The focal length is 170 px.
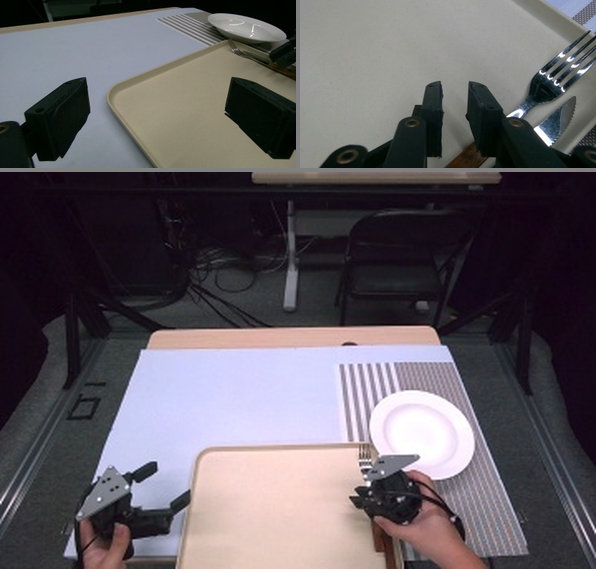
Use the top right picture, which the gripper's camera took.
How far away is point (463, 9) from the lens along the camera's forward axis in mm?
170

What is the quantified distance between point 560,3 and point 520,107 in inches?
4.58

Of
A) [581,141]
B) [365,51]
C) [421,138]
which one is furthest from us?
[365,51]

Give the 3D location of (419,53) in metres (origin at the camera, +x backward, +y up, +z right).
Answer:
(-0.154, 0.027, -0.026)

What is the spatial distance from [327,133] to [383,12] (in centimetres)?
12.3

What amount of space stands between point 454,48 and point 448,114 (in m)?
0.059

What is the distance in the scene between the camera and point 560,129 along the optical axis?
0.400ft

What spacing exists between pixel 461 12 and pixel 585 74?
116mm

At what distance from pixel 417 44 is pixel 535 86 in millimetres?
105

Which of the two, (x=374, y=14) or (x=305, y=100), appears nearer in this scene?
(x=305, y=100)

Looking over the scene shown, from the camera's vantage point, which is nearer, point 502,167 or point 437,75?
point 502,167

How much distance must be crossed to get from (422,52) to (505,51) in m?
0.072

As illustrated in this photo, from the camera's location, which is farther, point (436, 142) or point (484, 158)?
point (484, 158)

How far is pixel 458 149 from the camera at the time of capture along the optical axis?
12.3cm

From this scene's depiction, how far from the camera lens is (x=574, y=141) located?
104 mm

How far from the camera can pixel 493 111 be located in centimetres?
7.1

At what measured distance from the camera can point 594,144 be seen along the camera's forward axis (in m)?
0.125

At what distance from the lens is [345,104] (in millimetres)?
139

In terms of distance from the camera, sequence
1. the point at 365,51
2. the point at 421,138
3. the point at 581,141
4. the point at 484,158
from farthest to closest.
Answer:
1. the point at 365,51
2. the point at 581,141
3. the point at 484,158
4. the point at 421,138

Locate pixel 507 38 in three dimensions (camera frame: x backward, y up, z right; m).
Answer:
(-0.156, 0.040, 0.052)

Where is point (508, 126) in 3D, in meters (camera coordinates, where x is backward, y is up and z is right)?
(-0.067, -0.016, 0.023)

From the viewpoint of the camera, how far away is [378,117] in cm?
13.4

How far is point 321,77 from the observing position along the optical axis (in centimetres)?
14.8
